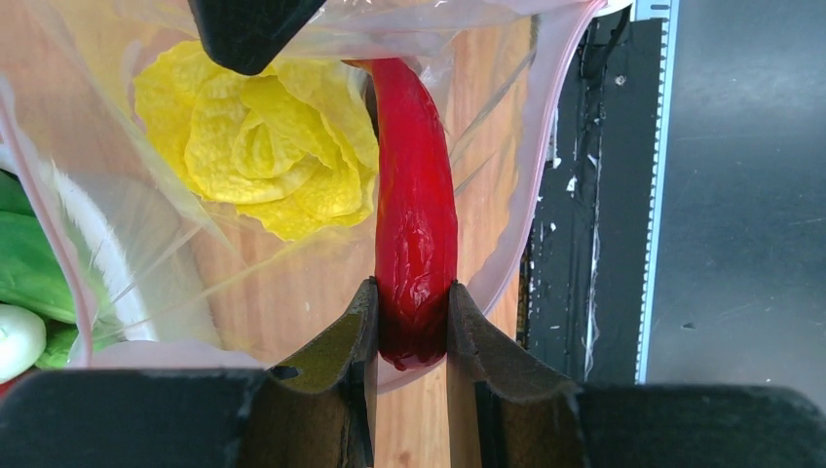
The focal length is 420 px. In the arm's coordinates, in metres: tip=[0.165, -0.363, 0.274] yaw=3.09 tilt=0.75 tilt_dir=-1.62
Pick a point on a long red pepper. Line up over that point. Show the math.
Long red pepper: pixel (417, 231)
Going straight down, the gripper lands at: (416, 287)
Offset right in the image ≈ 0.000 m
Offset up in the image ≈ 0.021 m
Image right, in the arm's axes = (cos(yaw), sin(yaw)) = (cos(3.09), sin(3.09)) = (-0.999, 0.052)
Image up, in the arm's axes = (-sin(yaw), cos(yaw)) = (-0.052, -0.999)
Move = offset right * image right + offset up * image up = 0.000 * (-0.999, 0.052) + 0.021 * (-0.052, -0.999) = (-0.001, -0.021) m
Goal = tip + move = (0.165, -0.363) + (-0.001, -0.021) = (0.164, -0.384) m
Length of the move = sqrt((-0.001)^2 + (-0.021)^2) = 0.021 m
Lined up before moving (within 0.02 m)? 0.021 >= 0.02, so no
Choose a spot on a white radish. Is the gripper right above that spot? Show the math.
White radish: pixel (21, 324)
Going straight down, the gripper lands at: (416, 287)
Offset right in the image ≈ -0.258 m
Offset up in the image ≈ -0.060 m
Image right, in the arm's axes = (cos(yaw), sin(yaw)) = (cos(3.09), sin(3.09)) = (-0.999, 0.052)
Image up, in the arm's axes = (-sin(yaw), cos(yaw)) = (-0.052, -0.999)
Move = offset right * image right + offset up * image up = -0.258 * (-0.999, 0.052) + (-0.060) * (-0.052, -0.999) = (0.261, 0.047) m
Goal = tip + move = (0.165, -0.363) + (0.261, 0.047) = (0.426, -0.316) m
Length of the move = sqrt(0.261^2 + 0.047^2) = 0.265 m
Lined up (within 0.02 m)? 0.265 >= 0.02, so no
